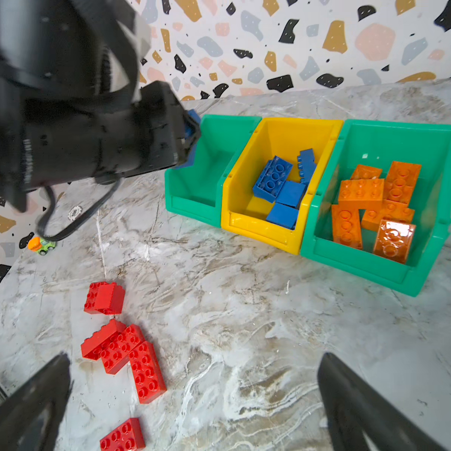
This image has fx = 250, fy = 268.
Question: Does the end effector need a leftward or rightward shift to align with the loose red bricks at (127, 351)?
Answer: Left.

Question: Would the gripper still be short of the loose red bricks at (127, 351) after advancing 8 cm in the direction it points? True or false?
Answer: True.

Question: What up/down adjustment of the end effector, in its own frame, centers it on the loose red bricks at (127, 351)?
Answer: 22.8 cm down.

